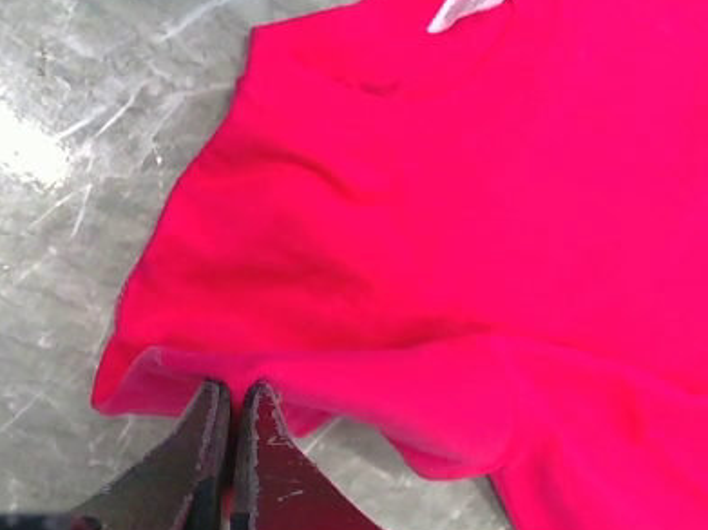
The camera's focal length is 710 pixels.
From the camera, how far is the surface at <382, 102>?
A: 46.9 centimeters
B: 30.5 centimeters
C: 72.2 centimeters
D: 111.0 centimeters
B: 30.5 centimeters

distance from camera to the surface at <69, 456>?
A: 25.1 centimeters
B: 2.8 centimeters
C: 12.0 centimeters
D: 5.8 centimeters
A: 25.1 centimeters

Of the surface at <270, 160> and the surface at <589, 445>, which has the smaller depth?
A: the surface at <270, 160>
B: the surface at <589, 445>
A: the surface at <270, 160>

